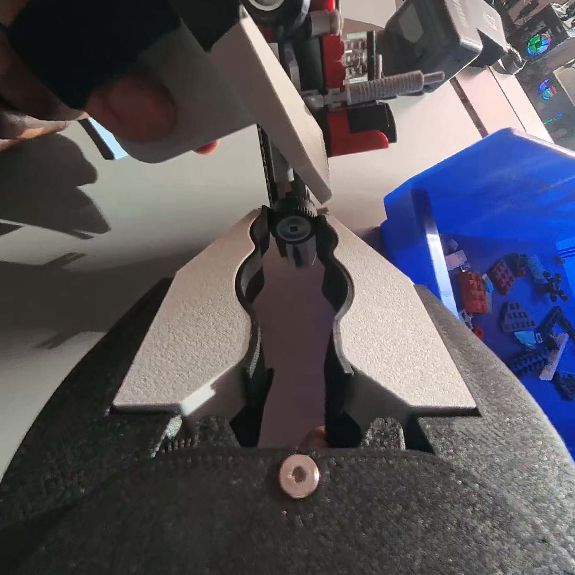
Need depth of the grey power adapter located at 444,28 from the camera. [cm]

Approx. 24.4 centimetres.

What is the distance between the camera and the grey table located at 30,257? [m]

Approx. 0.143 metres.

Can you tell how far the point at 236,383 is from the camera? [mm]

Approx. 73 millimetres.

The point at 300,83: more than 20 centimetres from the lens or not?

No.

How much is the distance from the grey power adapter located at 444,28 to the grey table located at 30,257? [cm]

Approx. 32.6 centimetres.

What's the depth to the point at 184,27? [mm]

Approx. 89 millimetres.

